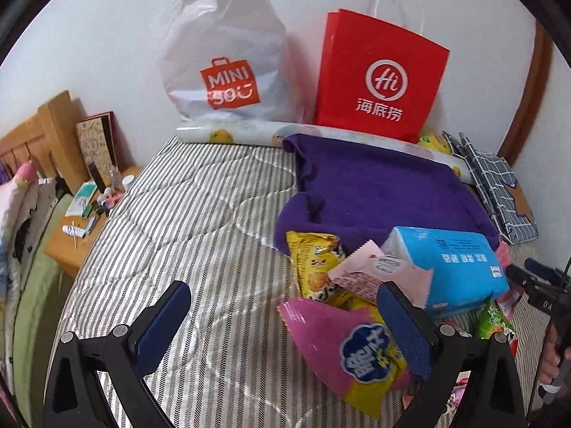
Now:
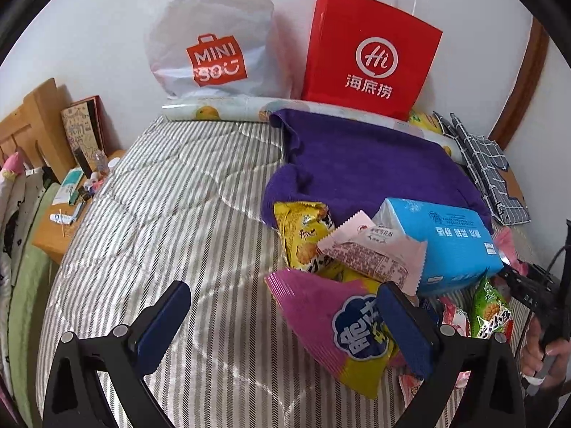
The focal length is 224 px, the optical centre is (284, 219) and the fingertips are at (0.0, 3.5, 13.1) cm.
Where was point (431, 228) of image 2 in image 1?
[437, 256]
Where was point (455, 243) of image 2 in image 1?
[461, 269]
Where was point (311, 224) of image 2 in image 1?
[323, 255]
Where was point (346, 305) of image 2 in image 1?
[354, 333]
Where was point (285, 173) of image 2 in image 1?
[298, 202]
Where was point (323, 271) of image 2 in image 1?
[333, 298]
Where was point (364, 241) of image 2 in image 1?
[372, 271]
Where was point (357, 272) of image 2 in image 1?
[365, 300]
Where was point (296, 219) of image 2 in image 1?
[308, 249]
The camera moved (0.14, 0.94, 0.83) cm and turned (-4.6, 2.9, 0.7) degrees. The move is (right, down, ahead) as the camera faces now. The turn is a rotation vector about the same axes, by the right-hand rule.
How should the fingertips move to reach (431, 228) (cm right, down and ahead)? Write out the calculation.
Match in image 1: (437, 256)
Lens distortion: too large to triangulate
Depth by eye: about 16.5 cm
Right of the camera: about 12.9 cm
Down from the camera: about 0.8 cm
From the fingertips = (right, down, depth) - fingertips = (12.9, 0.8, 16.5) - (0.0, 3.5, 13.1) = (12.9, -2.7, 3.4) cm
Would closing now pinch that exact spot? no
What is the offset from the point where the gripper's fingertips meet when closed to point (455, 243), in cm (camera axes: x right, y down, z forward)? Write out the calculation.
Match in image 1: (461, 269)
Lens distortion: too large to triangulate
Depth by eye: about 15.9 cm
Right of the camera: about 15.7 cm
Down from the camera: about 2.2 cm
From the fingertips = (right, down, depth) - fingertips = (15.7, 2.2, 15.9) - (0.0, 3.5, 13.1) = (15.7, -1.3, 2.8) cm
Would closing now pinch that exact spot? no
